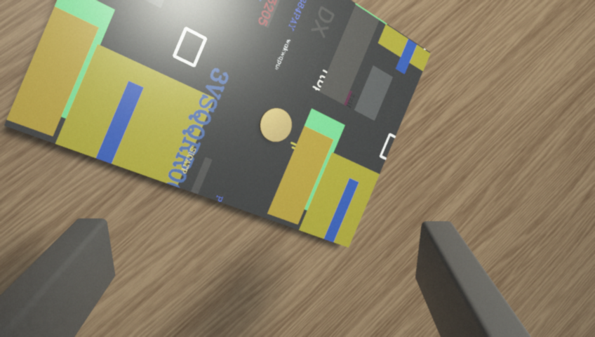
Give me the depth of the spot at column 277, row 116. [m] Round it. Roughly 0.24 m from the viewpoint.
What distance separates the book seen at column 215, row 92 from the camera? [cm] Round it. Around 23 cm.
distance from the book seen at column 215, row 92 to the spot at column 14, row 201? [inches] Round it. They're about 4 in apart.
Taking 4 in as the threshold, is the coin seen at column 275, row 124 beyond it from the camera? Yes.
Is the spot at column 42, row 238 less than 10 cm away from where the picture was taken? No.
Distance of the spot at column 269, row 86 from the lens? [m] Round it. 0.24 m.
